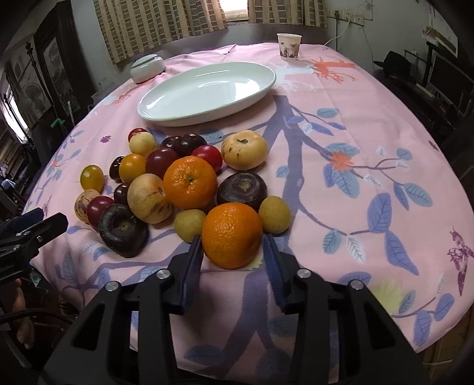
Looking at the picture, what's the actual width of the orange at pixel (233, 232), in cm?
3.8 cm
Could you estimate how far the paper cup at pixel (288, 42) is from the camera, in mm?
359 mm
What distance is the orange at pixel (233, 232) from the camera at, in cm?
10.5 cm
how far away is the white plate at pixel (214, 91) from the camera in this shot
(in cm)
30.4 cm
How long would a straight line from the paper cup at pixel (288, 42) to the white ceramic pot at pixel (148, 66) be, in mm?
475 mm
